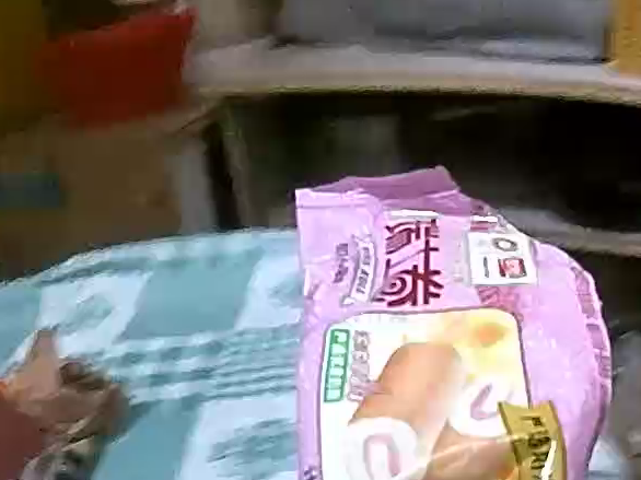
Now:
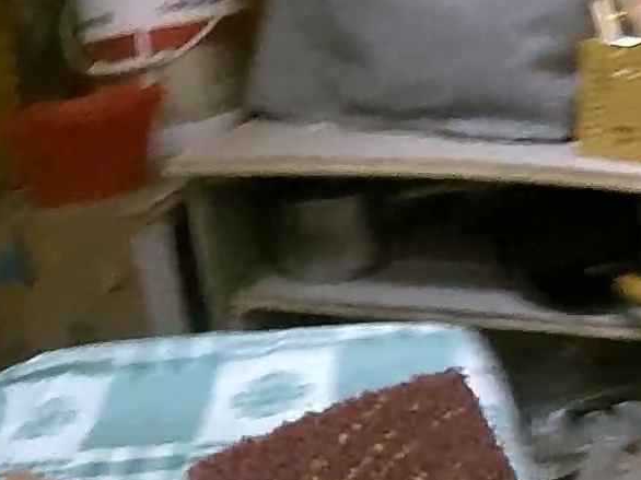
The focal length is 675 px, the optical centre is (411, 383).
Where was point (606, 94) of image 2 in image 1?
[639, 14]
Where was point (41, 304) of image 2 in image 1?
[74, 222]
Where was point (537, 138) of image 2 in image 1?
[571, 58]
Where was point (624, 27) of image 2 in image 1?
out of view
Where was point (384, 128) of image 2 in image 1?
[417, 49]
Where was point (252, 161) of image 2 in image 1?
[285, 79]
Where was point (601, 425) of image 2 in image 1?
[634, 347]
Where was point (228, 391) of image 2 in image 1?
[267, 284]
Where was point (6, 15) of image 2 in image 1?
out of view
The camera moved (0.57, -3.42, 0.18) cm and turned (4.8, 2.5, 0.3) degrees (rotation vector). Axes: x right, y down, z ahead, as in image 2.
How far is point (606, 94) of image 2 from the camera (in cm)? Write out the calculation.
Same point in image 1: (639, 14)
Lens distortion: too large to triangulate
Depth by eye ≈ 65.7 cm
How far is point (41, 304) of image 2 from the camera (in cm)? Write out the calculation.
Same point in image 1: (74, 222)
Lens distortion: too large to triangulate
Depth by eye ≈ 76.0 cm
